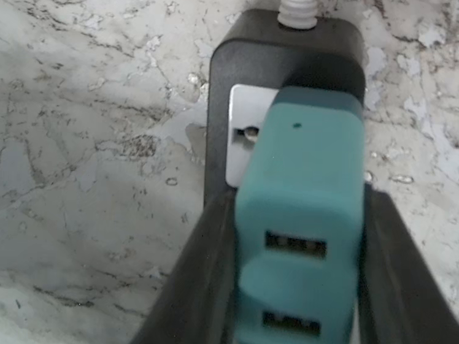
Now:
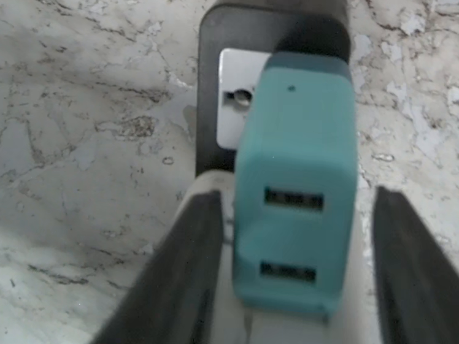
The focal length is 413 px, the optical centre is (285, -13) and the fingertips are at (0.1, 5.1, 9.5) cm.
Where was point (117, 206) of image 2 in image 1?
[121, 228]
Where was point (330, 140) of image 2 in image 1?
[335, 182]
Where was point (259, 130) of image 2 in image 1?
[262, 170]
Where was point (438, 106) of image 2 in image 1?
out of view
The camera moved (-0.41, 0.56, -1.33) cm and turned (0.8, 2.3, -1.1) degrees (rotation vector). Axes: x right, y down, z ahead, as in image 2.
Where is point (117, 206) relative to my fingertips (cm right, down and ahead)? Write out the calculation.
Match in image 1: (121, 228)
Lens distortion: small
Corrected for the turn = (121, 228) rotated by (-0.8, -2.3, 1.1) degrees = (95, 237)
Disparity in y = 237 - 206 = 31 px
Pixels from centre = 237 - (-13) = 250 px
Depth = (focal length · move down - pixels from centre · move ahead) / disparity = (413 · 0.56 - 250 · (-1.33)) / 31 = (231.28 - (-332.5)) / 31 = 563.78 / 31 = 18.2 cm
Right of the camera ≈ -7.5 cm
Down from the camera ≈ 9.1 cm
Offset = (right, down, depth) - fingertips = (-7.5, 9.1, 18.2) - (0.1, 5.1, 9.5) = (-7.6, 4.0, 8.7) cm
Would closing now pinch that exact spot? no
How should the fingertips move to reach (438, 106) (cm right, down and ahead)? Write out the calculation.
Match in image 1: out of view, so can't triangulate
Depth ≈ 16.9 cm
Right of the camera ≈ 6.2 cm
Down from the camera ≈ 4.6 cm
Offset = (right, down, depth) - fingertips = (6.2, 4.6, 16.9) - (0.1, 5.1, 9.5) = (6.1, -0.5, 7.4) cm
Would closing now pinch that exact spot? no
